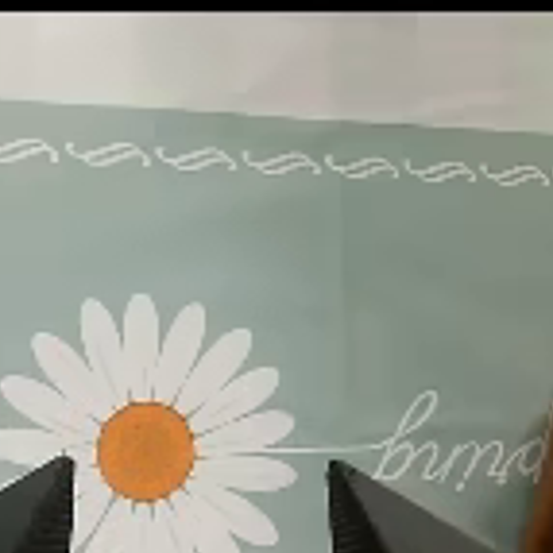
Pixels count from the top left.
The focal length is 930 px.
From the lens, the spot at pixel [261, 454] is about 36.1 centimeters away.
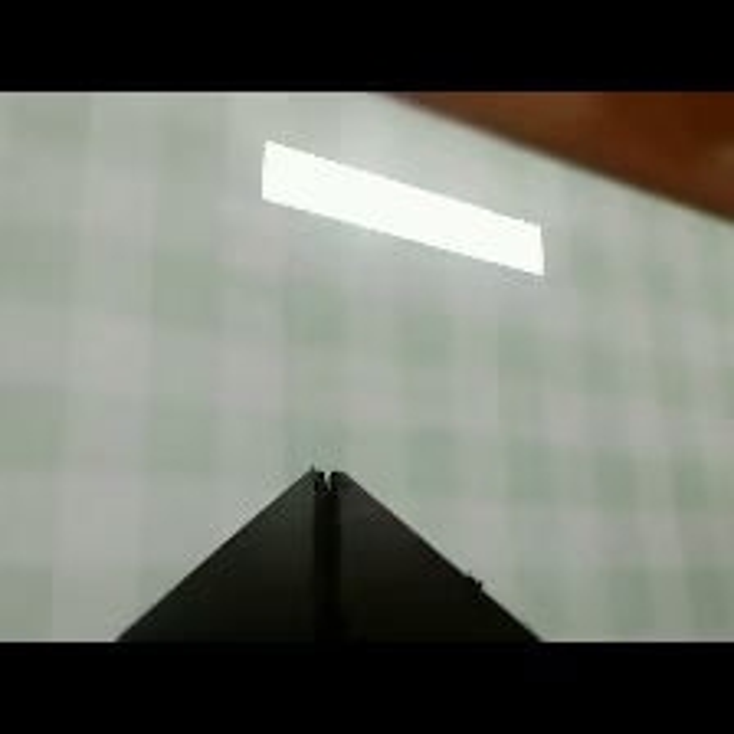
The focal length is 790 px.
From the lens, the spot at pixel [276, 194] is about 45.1 centimeters away.
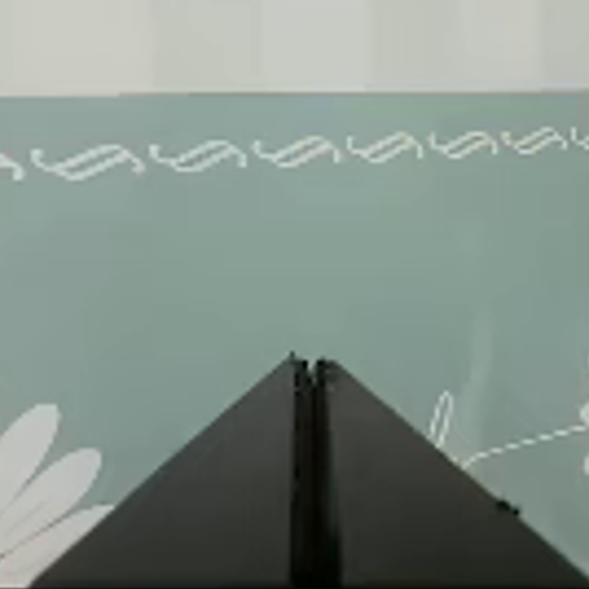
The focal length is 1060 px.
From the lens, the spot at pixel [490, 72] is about 37.4 centimeters away.
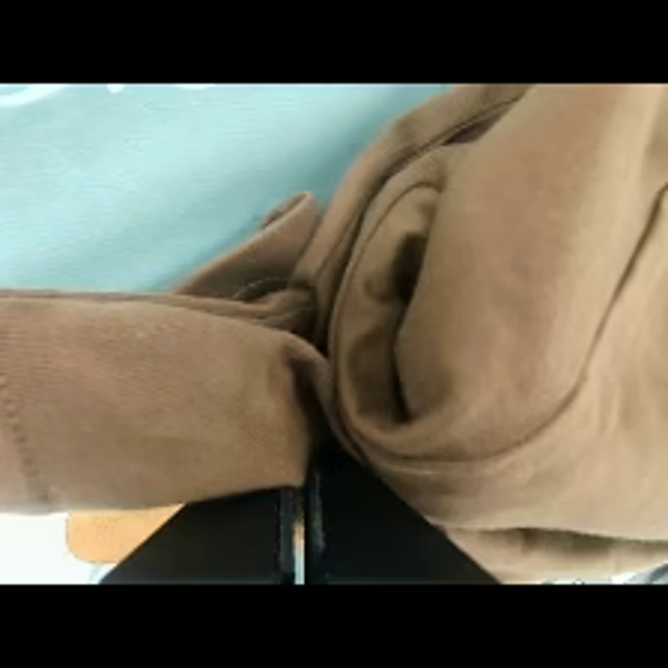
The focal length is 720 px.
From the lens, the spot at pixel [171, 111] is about 14.6 centimeters away.
